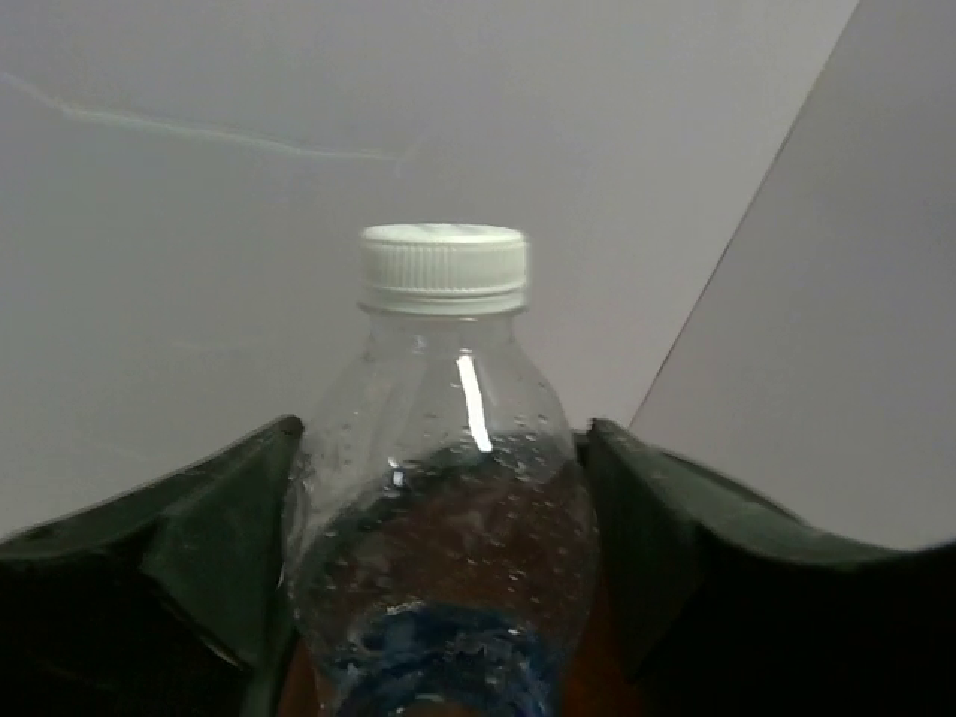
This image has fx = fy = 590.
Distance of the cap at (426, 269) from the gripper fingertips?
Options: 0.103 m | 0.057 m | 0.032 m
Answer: 0.057 m
